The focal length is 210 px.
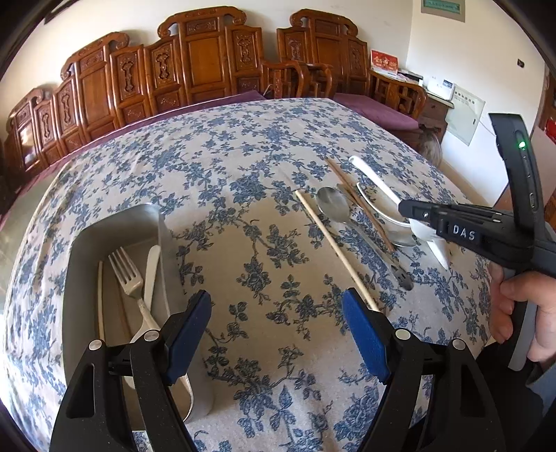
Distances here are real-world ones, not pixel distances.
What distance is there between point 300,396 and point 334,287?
108mm

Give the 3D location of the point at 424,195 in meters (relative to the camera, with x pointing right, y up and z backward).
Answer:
(0.253, 0.070, -0.302)

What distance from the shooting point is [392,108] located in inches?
42.53

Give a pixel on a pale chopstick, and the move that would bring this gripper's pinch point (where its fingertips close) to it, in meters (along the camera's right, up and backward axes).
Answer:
(100, 298), offset (-0.200, -0.035, -0.041)

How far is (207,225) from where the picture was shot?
24.9 centimetres

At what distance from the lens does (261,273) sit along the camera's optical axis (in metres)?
0.21

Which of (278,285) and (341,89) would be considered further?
(341,89)

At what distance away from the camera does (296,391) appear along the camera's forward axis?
0.14 meters

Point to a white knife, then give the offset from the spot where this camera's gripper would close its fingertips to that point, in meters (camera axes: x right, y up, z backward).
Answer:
(150, 274), offset (-0.131, -0.005, -0.061)

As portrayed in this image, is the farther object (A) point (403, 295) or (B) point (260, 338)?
(A) point (403, 295)

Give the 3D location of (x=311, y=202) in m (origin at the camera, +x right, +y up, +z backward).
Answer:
(0.044, 0.044, -0.277)

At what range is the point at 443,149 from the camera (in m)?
1.29

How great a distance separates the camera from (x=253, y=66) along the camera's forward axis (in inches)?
38.20

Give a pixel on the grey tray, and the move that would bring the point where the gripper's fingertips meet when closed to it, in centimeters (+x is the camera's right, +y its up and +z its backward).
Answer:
(163, 243), offset (-10.1, 2.9, -3.9)

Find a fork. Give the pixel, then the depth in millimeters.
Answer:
(128, 278), 192 millimeters

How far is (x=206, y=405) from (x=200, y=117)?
2.053ft

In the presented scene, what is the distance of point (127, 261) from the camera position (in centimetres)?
20.5

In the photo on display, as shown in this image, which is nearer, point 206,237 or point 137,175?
point 206,237

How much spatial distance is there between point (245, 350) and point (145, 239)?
6.83 inches

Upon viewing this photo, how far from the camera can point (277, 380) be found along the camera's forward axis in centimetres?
14.5

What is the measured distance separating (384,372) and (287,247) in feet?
0.58
